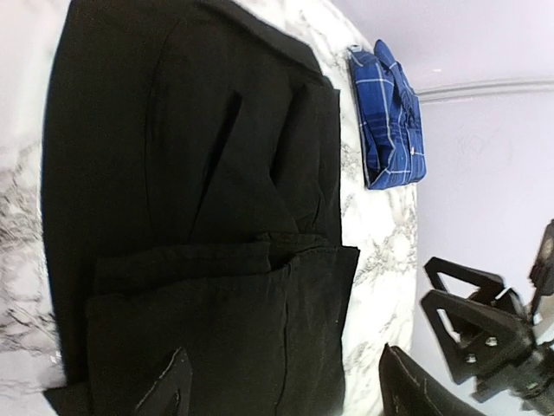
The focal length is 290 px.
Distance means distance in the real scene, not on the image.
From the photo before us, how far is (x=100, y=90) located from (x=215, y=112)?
70mm

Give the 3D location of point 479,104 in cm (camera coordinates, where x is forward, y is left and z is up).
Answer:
(57.8, -48.8, 27.1)

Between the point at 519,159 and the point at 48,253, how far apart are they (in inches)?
31.39

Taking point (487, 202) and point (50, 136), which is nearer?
point (50, 136)

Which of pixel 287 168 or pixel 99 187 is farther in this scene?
pixel 287 168

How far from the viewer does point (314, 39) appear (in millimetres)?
288

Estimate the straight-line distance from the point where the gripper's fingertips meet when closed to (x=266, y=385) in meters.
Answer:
0.119

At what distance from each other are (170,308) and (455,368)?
0.204 meters

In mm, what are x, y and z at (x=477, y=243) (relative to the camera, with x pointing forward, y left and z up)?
(586, -463, -69)

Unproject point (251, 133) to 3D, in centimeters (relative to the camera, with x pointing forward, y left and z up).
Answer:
(18.7, 2.0, 5.3)

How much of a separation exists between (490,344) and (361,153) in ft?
0.905

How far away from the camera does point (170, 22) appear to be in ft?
0.456

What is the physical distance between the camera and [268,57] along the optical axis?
0.684 feet

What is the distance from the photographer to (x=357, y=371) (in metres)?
0.370

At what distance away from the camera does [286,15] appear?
0.247 m

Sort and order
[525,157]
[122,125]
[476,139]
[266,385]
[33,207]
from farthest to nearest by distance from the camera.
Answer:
[476,139]
[525,157]
[266,385]
[122,125]
[33,207]

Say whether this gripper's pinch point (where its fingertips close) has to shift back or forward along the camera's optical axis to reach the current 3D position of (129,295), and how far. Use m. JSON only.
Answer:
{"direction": "forward", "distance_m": 0.023}

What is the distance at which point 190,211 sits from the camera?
15.4cm

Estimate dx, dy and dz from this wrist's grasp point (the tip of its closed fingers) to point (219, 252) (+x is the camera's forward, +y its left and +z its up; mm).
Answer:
(58, 34, 33)

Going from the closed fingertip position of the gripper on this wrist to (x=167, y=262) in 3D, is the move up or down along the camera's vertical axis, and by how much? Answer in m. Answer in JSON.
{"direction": "up", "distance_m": 0.030}

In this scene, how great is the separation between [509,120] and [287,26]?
611mm

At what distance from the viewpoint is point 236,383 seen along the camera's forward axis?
16.4cm

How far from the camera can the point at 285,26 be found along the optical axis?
24.6 cm

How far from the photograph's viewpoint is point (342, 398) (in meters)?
0.301

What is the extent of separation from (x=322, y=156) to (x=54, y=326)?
0.810ft

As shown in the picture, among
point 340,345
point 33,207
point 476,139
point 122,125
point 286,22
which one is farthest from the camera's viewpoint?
point 476,139

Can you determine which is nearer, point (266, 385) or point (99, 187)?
point (99, 187)
